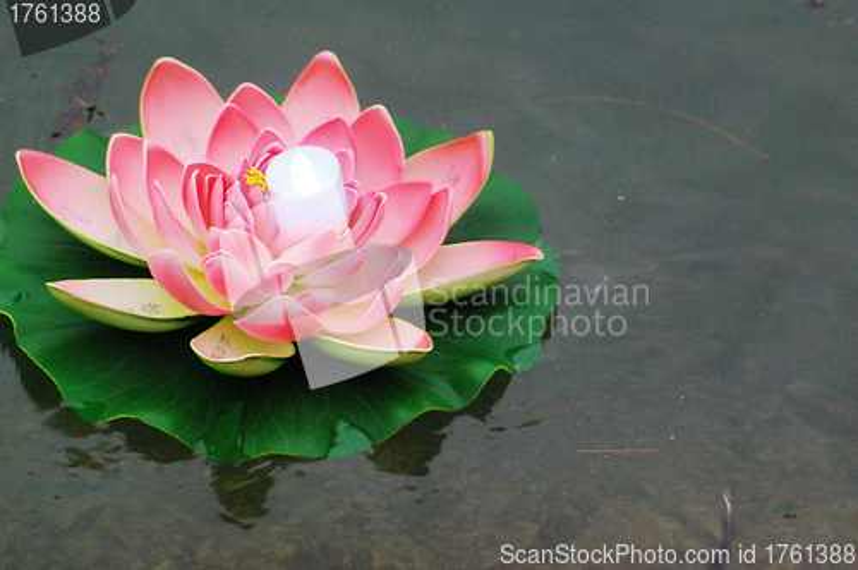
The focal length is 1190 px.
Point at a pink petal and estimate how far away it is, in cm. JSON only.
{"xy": [124, 304], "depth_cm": 56.0}
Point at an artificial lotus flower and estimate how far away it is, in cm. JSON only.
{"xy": [270, 232], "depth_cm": 56.4}
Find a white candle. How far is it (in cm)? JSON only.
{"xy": [308, 187], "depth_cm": 55.6}
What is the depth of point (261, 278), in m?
0.544
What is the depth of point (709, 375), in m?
0.620
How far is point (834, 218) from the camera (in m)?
0.694
